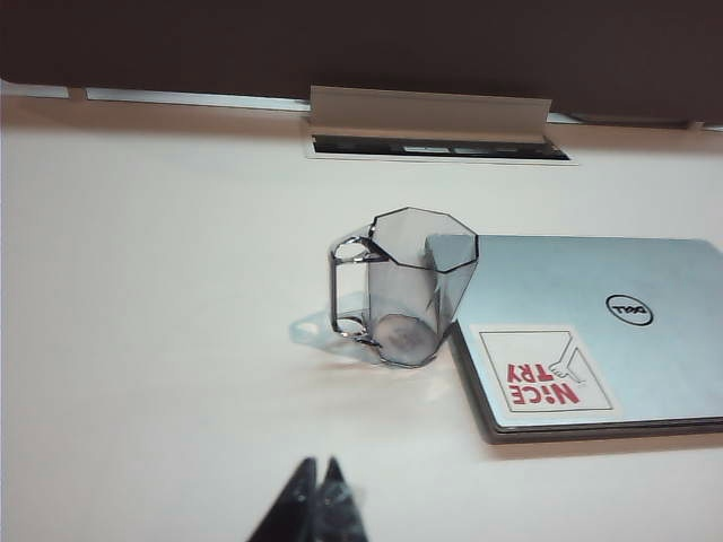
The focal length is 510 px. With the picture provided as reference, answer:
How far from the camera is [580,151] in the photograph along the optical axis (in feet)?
2.55

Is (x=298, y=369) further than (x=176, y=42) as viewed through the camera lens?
No

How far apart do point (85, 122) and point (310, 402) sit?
51.9 cm

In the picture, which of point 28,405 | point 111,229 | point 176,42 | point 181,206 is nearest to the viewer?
point 28,405

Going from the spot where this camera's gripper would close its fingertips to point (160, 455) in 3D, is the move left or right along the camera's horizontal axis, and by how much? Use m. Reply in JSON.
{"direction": "left", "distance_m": 0.121}

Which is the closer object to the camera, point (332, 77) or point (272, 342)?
point (272, 342)

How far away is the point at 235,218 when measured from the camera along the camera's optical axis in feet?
1.74

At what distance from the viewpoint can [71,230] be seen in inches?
19.02

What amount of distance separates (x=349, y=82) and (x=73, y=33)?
0.36 meters

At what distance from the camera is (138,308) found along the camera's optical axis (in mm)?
415

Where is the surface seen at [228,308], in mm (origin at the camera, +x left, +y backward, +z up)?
(119, -427, -30)

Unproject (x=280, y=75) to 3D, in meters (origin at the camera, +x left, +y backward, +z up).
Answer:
(0.126, -0.719, 0.276)

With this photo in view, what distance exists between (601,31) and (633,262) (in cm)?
41.8

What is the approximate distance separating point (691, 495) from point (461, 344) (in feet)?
0.59

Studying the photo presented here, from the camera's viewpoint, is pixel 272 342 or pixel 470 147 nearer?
pixel 272 342

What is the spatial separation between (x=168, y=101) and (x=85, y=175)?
223 millimetres

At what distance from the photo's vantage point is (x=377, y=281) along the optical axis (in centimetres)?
35.1

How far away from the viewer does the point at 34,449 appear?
314 mm

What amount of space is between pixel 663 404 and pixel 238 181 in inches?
18.46

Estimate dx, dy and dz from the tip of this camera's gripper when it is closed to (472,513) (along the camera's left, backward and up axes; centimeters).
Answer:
(-7.1, -21.9, -10.9)

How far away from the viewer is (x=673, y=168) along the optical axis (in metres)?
0.77

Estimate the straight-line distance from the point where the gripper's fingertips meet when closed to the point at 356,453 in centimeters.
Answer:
25.4

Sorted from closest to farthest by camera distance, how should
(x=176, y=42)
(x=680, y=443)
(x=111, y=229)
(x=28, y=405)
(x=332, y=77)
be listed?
1. (x=28, y=405)
2. (x=680, y=443)
3. (x=111, y=229)
4. (x=176, y=42)
5. (x=332, y=77)

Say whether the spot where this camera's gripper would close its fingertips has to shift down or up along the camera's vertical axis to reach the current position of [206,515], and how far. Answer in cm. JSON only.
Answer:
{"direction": "down", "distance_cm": 10.2}

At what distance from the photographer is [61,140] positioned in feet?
2.01

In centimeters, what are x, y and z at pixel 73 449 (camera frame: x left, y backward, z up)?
(18.3, -31.7, -10.9)

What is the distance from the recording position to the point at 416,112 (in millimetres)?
752
